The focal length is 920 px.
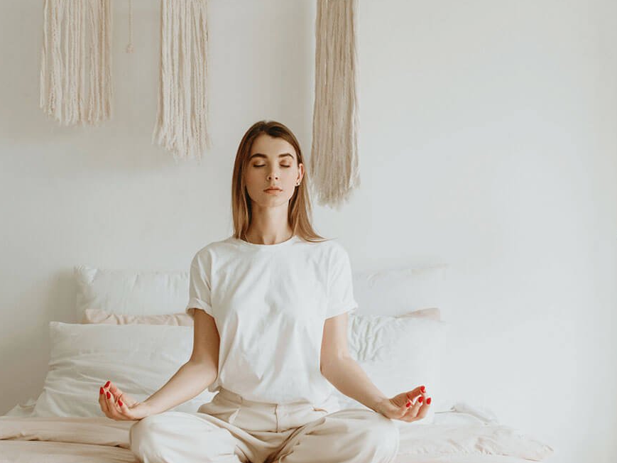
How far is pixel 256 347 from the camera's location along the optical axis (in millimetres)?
2191

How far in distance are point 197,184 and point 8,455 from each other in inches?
53.8

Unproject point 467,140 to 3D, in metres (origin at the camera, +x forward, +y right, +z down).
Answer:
(3.18, 0.54, -0.31)

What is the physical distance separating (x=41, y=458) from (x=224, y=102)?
1.56 meters

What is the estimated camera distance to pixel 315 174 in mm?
3035

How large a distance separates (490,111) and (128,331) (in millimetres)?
1436

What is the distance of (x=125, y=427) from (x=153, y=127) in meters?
1.24

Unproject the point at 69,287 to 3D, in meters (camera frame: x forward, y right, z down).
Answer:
(3.17, -0.83, 0.20)

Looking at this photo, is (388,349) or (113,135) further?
(113,135)

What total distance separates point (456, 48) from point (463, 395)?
1.19 meters

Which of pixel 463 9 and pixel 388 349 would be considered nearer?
pixel 388 349

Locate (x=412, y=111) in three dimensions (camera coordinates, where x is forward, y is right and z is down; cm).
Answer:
(319, 35, -41)

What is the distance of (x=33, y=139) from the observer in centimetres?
321

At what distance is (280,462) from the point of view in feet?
6.60

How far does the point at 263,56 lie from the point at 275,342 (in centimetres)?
133

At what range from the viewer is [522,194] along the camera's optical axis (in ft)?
10.4

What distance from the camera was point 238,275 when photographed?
2260 mm

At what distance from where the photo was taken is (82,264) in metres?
3.18

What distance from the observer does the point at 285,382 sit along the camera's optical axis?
2.16m

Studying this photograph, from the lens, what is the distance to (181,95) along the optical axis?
3.05m
